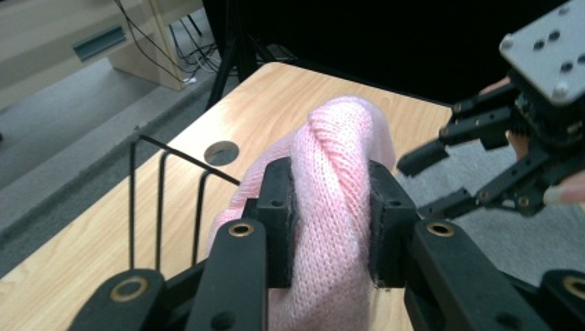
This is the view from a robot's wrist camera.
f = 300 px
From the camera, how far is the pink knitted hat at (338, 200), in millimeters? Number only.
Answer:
84
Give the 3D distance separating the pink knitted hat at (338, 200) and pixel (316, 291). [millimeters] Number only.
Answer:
25
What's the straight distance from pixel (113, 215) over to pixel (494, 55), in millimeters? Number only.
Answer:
1245
